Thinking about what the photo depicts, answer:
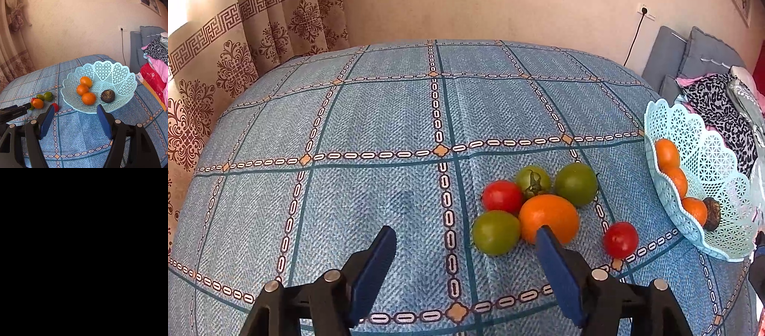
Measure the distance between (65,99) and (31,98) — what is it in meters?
0.199

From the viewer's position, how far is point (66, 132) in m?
0.168

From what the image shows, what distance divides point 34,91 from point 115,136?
0.362 meters

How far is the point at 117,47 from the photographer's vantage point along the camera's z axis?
1.168 meters

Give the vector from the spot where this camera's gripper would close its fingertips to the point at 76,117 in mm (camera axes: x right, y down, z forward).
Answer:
(-5, 50, 70)

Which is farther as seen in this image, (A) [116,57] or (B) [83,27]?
(A) [116,57]

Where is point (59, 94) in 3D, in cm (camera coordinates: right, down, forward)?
(-9.0, 3.9, 27.8)

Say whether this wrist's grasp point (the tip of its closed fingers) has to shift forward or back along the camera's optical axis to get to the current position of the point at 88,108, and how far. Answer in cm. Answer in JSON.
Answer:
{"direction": "forward", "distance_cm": 7.0}

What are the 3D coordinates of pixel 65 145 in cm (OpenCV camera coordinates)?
(-4.0, 14.2, 14.1)

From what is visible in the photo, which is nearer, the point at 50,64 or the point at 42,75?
the point at 42,75

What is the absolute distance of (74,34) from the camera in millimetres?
954

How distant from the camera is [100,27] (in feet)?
3.090

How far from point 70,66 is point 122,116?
0.380 m

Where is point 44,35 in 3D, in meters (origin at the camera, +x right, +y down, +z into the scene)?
(-0.534, -0.683, 0.854)

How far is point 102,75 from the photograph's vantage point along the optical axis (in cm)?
29.5

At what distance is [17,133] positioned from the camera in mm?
46

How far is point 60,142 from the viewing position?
14.6 cm

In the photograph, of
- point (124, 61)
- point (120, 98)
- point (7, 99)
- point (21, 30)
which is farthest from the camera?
point (124, 61)

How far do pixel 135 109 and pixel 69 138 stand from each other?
0.614ft

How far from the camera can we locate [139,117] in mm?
154

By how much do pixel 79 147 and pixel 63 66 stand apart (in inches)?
17.44

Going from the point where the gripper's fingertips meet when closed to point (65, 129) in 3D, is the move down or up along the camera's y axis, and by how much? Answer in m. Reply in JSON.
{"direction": "down", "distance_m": 0.077}

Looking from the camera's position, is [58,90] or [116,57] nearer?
[58,90]

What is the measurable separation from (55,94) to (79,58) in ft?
1.115

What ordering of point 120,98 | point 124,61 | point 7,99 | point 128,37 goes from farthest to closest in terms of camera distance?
point 124,61 > point 128,37 > point 7,99 > point 120,98

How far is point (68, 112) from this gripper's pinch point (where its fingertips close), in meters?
0.102

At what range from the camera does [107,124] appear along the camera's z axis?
3.03 inches
